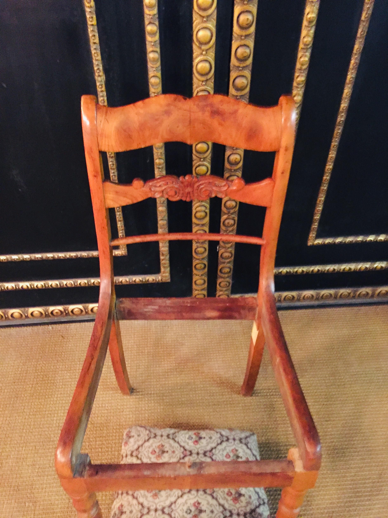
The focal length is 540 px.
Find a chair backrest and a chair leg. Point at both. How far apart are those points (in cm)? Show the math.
Chair backrest: at (190, 131), depth ≈ 112.2 cm
Chair leg: at (119, 359), depth ≈ 143.8 cm
Offset across the image ≈ 56.1 cm
Depth offset = 143.8 − 112.2 = 31.6 cm
Straight-line distance = √(offset across the image² + depth offset²) = √(56.1² + 31.6²) = 64.4 cm
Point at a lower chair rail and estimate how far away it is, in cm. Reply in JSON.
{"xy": [186, 475], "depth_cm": 100.6}
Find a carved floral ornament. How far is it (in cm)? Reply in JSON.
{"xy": [189, 187], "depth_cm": 116.5}
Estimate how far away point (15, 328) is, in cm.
180.3
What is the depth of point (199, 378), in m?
1.640
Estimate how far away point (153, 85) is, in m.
1.313
